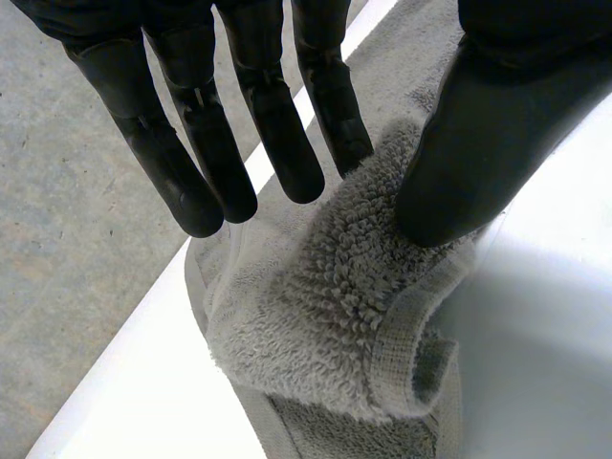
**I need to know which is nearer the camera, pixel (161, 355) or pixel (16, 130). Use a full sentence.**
Measured from the camera, the closer of pixel (161, 355) and pixel (16, 130) is pixel (161, 355).

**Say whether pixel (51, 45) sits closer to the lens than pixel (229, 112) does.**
Yes

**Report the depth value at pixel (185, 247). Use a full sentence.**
In this image, the depth of pixel (185, 247) is roughly 23.9in.

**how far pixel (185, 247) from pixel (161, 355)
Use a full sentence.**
The distance from pixel (185, 247) to pixel (161, 355) is 9.8in.

